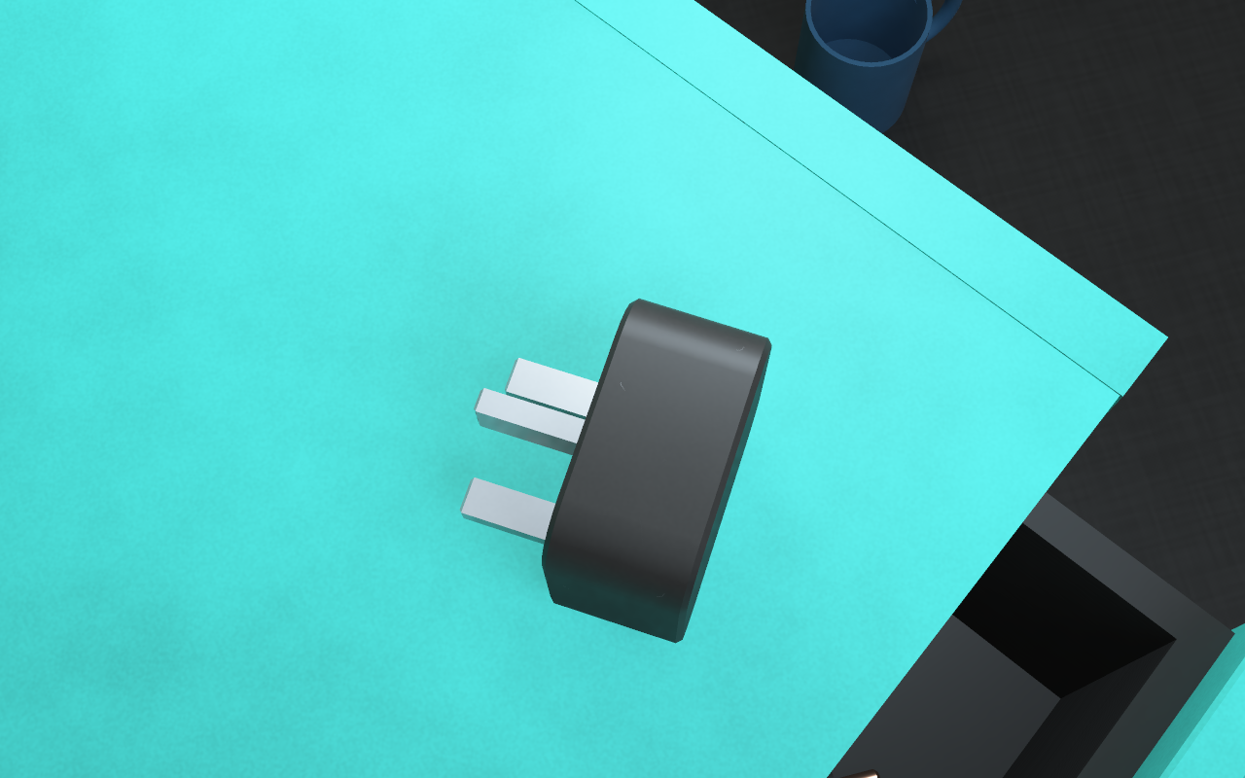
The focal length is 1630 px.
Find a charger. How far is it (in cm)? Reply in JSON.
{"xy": [631, 464], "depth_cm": 23.8}
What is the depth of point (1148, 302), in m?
1.00
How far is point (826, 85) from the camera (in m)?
0.98
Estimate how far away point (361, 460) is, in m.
0.28
